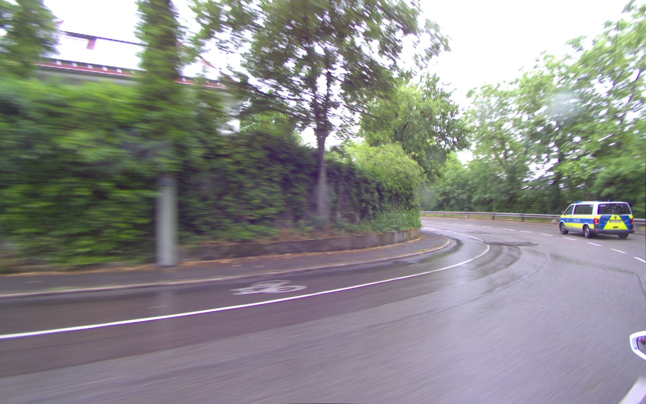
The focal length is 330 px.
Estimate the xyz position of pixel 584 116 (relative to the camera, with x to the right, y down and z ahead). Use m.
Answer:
(21.20, -6.86, 27.11)

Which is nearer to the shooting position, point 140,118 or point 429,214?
point 140,118

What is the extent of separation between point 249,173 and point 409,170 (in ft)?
32.1

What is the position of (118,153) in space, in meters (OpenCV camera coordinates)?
(-4.46, -1.05, 7.16)

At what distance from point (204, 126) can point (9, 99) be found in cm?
382

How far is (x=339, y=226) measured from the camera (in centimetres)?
1190

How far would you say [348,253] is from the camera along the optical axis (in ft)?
33.6

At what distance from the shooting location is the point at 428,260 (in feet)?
33.1

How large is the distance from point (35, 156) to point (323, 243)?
7.59 m

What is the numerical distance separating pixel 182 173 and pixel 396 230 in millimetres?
9841

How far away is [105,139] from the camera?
711cm

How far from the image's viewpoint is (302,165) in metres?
11.1

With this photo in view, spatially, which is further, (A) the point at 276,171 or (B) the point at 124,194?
(A) the point at 276,171

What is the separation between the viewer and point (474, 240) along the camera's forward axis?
1662 cm

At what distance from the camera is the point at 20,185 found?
664cm

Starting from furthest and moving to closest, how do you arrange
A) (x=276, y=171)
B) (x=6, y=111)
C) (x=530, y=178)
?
(x=530, y=178) > (x=276, y=171) > (x=6, y=111)

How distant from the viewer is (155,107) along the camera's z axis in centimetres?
739

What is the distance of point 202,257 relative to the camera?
836 centimetres

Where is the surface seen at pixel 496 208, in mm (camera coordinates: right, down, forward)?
(20076, 413, 38811)

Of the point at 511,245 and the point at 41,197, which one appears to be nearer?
the point at 41,197

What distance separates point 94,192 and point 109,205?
1.38 ft

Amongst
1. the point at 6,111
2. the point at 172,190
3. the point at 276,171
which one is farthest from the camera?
the point at 276,171

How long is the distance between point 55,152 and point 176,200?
2560 millimetres
